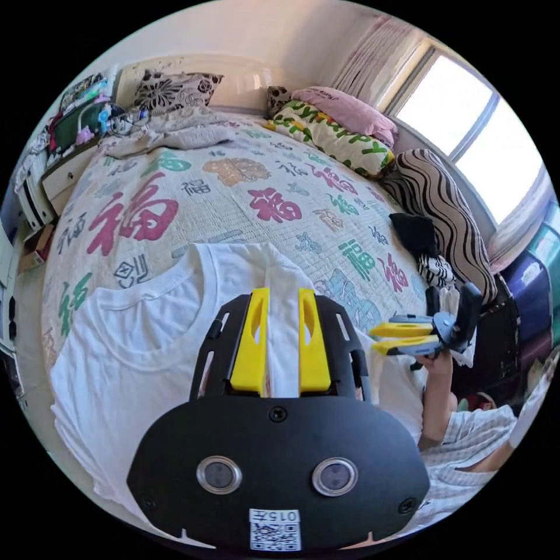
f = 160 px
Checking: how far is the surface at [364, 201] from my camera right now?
~20.7 in.
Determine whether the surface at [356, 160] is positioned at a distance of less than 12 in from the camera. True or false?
False.
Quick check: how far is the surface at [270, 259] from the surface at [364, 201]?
~20.2 in.
